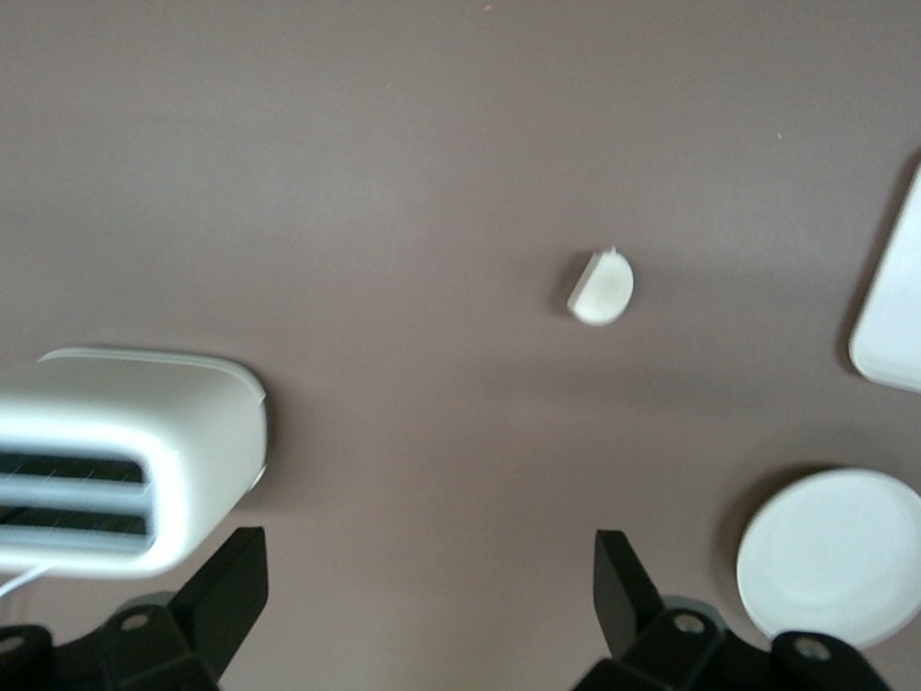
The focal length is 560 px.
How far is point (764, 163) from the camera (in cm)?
49.3
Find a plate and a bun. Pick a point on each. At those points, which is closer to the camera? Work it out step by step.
Plate: pixel (832, 557), depth ≈ 56.9 cm
Bun: pixel (600, 287), depth ≈ 47.9 cm
Comparison: 47.9 < 56.9
Answer: bun
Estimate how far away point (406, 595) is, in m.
0.58
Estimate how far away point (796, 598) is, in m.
0.58
